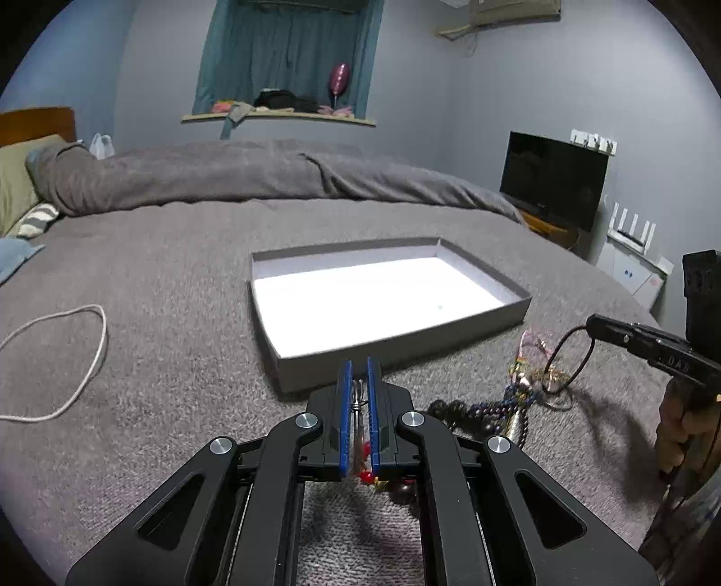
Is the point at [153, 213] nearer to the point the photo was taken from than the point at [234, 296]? No
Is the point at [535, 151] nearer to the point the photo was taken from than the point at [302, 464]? No
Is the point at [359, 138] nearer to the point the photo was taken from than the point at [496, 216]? No
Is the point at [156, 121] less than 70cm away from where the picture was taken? No
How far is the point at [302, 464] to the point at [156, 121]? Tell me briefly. A string stretched from the point at [302, 464] to the point at [156, 121] would measure 247.8cm.
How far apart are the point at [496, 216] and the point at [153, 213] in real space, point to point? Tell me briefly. The 3D distance between the point at [496, 216] and the point at [153, 213] comes to 103.0cm.
